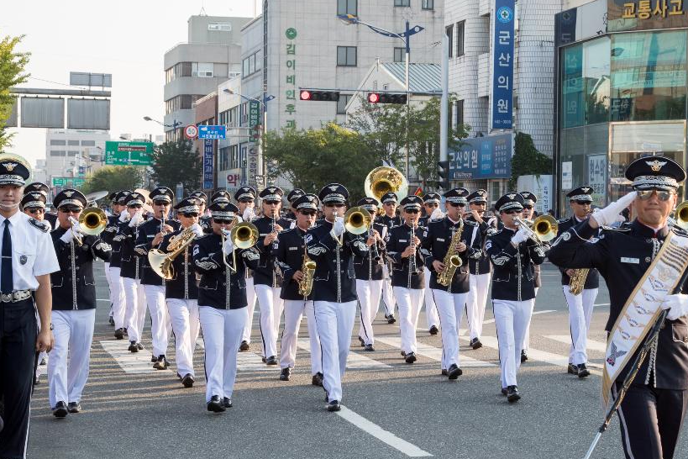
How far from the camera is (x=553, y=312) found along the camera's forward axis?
69.5ft

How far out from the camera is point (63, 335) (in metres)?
10.7

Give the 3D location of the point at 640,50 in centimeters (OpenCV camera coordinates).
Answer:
(1075, -650, 4432)

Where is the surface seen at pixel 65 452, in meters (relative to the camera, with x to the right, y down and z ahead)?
(-2.11, 1.69, 9.26)

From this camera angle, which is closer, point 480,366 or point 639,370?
point 639,370

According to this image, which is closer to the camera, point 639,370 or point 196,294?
point 639,370

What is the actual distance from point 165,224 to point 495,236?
4581 millimetres

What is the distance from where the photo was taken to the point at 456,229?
14761 mm

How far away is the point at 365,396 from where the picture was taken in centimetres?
1201

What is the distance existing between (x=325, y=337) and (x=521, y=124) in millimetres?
40531

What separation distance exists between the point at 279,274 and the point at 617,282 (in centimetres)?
1048

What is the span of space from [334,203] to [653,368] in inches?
252

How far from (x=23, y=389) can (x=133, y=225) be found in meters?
8.85

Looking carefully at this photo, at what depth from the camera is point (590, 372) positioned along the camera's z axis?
13560 millimetres

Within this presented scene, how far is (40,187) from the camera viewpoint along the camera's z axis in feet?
46.0

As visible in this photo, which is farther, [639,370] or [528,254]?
[528,254]

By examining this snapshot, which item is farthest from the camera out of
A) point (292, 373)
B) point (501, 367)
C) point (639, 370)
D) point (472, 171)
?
point (472, 171)

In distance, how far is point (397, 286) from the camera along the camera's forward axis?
16.2 metres

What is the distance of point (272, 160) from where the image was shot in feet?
239

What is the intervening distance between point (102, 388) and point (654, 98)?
3496 cm

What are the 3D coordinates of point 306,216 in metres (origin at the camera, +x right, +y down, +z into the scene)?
(-0.39, -0.14, 12.74)

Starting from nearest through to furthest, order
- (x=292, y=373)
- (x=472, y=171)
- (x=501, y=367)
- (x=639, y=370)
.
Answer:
1. (x=639, y=370)
2. (x=501, y=367)
3. (x=292, y=373)
4. (x=472, y=171)

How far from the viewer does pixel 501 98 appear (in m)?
49.2
